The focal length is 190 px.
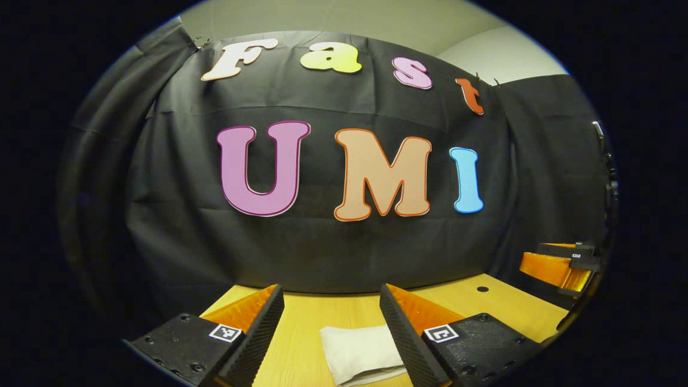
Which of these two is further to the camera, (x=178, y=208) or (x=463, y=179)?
(x=463, y=179)

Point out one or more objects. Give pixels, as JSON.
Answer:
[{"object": "wooden table", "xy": [305, 379]}]

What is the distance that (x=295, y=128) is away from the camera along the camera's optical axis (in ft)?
1.694

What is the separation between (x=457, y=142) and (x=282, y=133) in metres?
0.632

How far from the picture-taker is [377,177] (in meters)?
0.566

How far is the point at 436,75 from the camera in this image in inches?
24.74

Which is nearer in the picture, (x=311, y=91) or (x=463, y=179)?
(x=311, y=91)

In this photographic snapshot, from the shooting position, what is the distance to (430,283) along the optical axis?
616 millimetres

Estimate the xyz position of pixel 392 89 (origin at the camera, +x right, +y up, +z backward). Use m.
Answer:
(0.177, 0.428, -0.579)

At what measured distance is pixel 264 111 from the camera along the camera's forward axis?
495mm

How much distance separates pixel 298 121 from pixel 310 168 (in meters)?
0.166

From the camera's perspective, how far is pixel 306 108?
1.714 feet

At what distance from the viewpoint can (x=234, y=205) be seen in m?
0.504

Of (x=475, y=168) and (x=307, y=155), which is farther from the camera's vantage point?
(x=475, y=168)

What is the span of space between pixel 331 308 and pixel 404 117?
75.9 cm

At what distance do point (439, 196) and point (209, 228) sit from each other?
786 mm

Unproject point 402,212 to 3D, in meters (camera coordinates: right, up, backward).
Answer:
(0.187, -0.068, -0.587)

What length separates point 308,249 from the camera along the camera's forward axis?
553 mm
